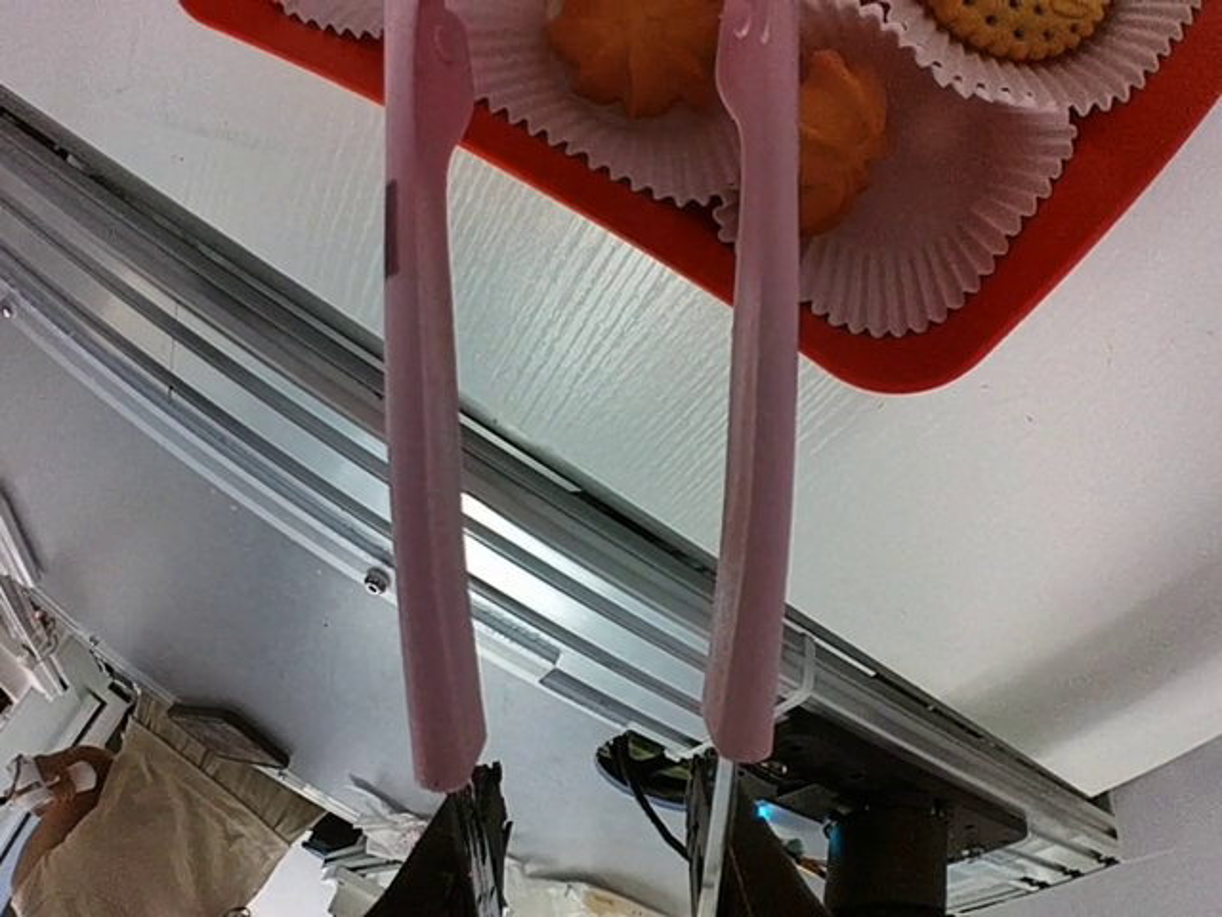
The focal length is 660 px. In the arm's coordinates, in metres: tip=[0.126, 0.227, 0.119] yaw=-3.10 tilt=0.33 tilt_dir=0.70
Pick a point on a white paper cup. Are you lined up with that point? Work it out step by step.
White paper cup: at (1096, 75)
Spot straight below the gripper: (702, 380)
Gap right in the image ≈ 0.080 m
Gap up in the image ≈ 0.104 m
Image right, in the arm's axes = (cos(yaw), sin(yaw)) = (cos(-3.10), sin(-3.10)) = (-0.999, -0.042)
Image up, in the arm's axes = (-sin(yaw), cos(yaw)) = (0.042, -0.999)
Move = gap right × image right + gap up × image up = 0.080 × (-0.999, -0.042) + 0.104 × (0.042, -0.999) = (-0.076, -0.107) m
Target = tip + move = (0.126, 0.227) + (-0.076, -0.107) = (0.050, 0.120) m
Length of the move = √((-0.076)² + (-0.107)²) = 0.131 m
Lined up (within 0.02 m)? 0.131 ≥ 0.02, so no
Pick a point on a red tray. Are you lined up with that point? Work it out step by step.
Red tray: at (1127, 144)
Spot straight below the gripper: (702, 380)
Gap right in the image ≈ 0.080 m
Gap up in the image ≈ 0.092 m
Image right, in the arm's axes = (cos(yaw), sin(yaw)) = (cos(-3.10), sin(-3.10)) = (-0.999, -0.042)
Image up, in the arm's axes = (-sin(yaw), cos(yaw)) = (0.042, -0.999)
Move = gap right × image right + gap up × image up = 0.080 × (-0.999, -0.042) + 0.092 × (0.042, -0.999) = (-0.076, -0.095) m
Target = tip + move = (0.126, 0.227) + (-0.076, -0.095) = (0.050, 0.132) m
Length of the move = √((-0.076)² + (-0.095)²) = 0.122 m
Lined up (within 0.02 m)? 0.122 ≥ 0.02, so no
